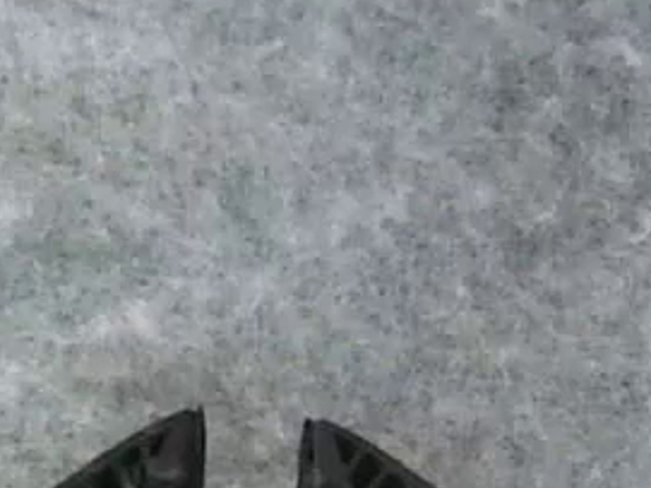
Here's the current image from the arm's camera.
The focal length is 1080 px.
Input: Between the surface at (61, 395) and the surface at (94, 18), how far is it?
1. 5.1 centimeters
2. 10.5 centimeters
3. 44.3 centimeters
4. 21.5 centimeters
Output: 1
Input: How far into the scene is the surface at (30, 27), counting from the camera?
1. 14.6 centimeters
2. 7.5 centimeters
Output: 1
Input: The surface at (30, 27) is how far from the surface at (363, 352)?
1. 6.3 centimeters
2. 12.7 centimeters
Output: 1
